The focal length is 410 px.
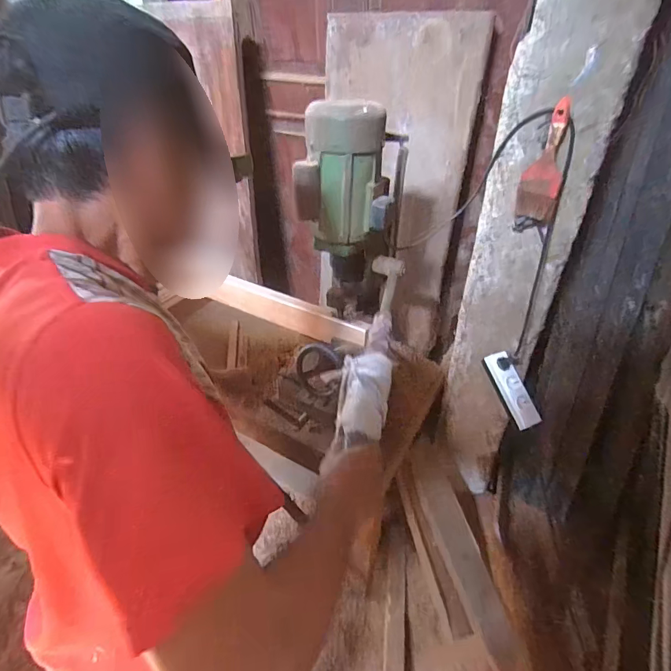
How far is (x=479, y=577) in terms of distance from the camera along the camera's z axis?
1.21 m

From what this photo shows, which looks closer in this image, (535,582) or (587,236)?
(587,236)

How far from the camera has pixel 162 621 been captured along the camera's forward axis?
0.26 meters

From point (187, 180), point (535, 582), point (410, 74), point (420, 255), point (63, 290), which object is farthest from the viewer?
point (535, 582)

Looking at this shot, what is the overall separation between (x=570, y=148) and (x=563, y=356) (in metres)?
0.66

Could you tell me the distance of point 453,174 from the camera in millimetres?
1031

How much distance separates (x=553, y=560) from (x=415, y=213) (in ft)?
4.11

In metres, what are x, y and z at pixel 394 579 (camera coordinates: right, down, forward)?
(0.176, 0.730, 1.226)

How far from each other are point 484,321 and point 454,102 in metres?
0.52

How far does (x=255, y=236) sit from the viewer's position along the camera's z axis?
1.44 m

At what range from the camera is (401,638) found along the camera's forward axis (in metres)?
1.16

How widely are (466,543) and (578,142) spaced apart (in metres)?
1.07

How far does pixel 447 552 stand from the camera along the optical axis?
115.0 centimetres

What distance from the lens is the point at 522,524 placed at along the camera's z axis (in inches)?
58.10

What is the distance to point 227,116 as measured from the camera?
47.77 inches

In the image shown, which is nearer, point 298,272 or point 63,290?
point 63,290

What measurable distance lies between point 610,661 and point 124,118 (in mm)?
1646

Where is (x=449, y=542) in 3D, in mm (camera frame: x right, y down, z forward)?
(326, 590, 1168)

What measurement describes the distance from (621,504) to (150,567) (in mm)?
1485

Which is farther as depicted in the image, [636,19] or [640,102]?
[640,102]

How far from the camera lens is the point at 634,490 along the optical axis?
1246mm

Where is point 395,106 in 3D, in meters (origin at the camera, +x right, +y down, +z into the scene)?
(0.154, -0.586, 1.046)

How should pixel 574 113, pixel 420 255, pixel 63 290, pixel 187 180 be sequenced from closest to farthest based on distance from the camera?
pixel 63 290 < pixel 187 180 < pixel 574 113 < pixel 420 255
